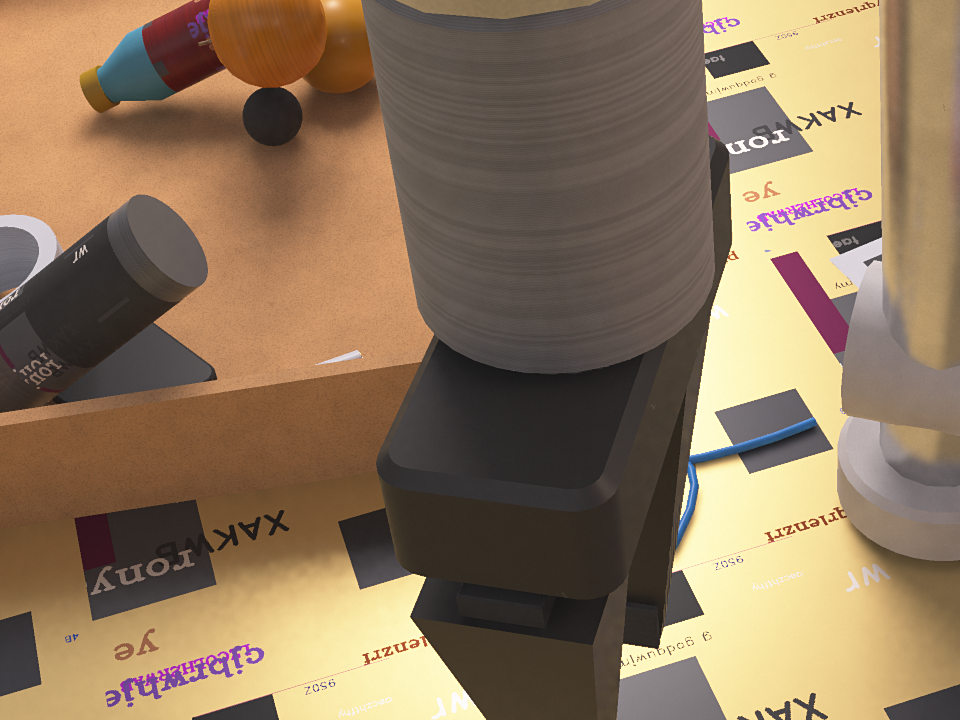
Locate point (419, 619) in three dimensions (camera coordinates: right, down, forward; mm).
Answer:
(-11, 48, 347)

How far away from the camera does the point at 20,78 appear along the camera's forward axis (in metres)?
1.362

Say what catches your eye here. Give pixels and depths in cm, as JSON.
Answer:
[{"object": "bottle", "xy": [155, 60], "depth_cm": 126.5}]

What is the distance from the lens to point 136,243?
97.3 centimetres

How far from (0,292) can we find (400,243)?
0.250 m

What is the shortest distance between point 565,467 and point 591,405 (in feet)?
0.052

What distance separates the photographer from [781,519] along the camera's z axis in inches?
38.30

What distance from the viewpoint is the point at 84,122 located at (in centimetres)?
131.1

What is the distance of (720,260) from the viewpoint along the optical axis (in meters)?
0.392

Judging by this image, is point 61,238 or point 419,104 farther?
point 61,238

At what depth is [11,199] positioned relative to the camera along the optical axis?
1.253 meters

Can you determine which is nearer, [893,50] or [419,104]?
[419,104]

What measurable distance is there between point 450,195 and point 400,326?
2.616 feet

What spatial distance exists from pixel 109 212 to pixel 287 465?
0.961ft

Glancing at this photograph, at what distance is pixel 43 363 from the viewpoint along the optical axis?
1.010 meters

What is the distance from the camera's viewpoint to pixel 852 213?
1.148m

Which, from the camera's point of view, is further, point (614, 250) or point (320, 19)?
point (320, 19)

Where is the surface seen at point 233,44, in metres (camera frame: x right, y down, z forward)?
(-0.154, -0.197, 1.178)
